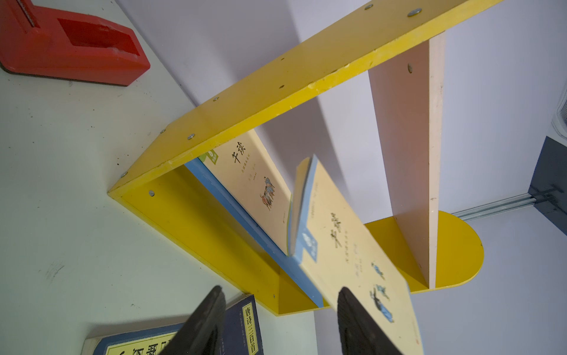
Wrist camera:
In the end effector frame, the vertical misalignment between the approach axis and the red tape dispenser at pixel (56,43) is 4.6 in up.
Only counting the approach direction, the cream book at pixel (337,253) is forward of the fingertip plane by 3.5 in.
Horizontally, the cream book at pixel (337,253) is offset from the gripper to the right.
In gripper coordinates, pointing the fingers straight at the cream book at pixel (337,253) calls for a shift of 2.3 in right and 2.6 in down.
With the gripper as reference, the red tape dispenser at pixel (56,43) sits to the left.
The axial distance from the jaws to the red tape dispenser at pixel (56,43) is 7.9 in.
